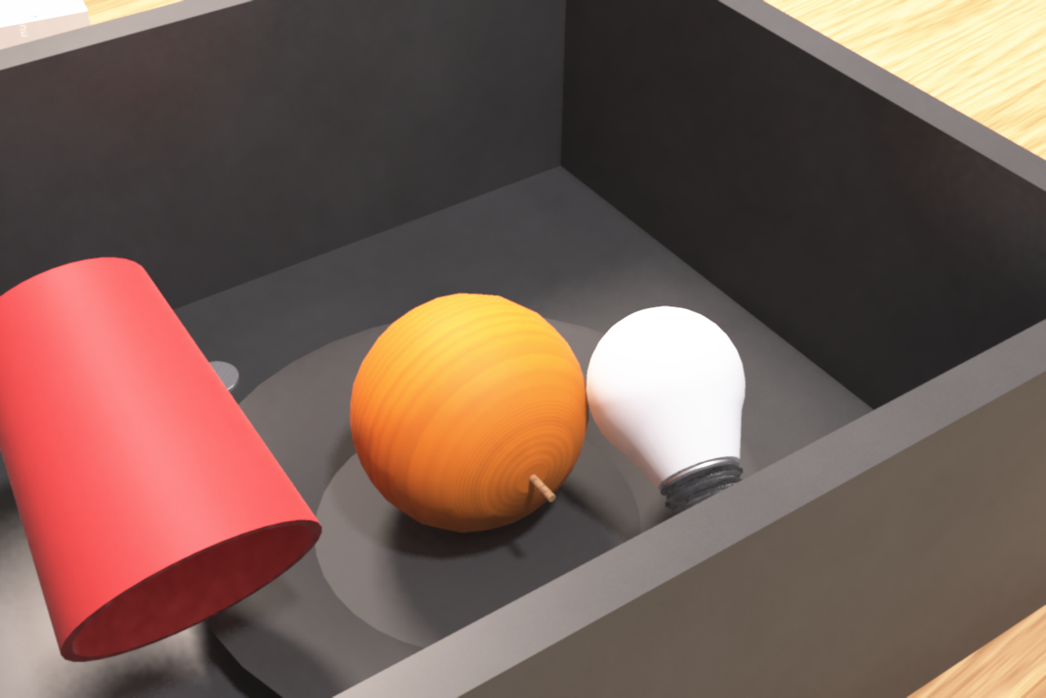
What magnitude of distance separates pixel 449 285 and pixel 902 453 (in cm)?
26.8

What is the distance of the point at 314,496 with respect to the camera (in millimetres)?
462

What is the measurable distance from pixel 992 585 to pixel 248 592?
0.707 ft

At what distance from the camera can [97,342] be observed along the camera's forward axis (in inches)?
14.48

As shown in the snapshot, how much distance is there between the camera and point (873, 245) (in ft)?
1.550

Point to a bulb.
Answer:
(671,401)

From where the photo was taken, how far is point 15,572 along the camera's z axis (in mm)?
442

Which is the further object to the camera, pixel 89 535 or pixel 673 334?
pixel 673 334

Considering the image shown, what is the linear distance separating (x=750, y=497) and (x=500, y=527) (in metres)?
0.157

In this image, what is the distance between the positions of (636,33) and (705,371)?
18.3 cm

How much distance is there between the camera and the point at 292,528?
39.7 cm

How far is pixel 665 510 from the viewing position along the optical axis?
1.494 ft

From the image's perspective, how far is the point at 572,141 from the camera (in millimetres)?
610

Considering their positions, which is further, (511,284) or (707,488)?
(511,284)

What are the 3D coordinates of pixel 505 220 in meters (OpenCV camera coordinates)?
(-0.007, -0.055, 0.593)

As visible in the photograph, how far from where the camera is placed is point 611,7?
1.801 ft

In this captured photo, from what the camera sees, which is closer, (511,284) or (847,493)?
(847,493)

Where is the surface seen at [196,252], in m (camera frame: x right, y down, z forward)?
(-0.125, -0.037, 0.536)
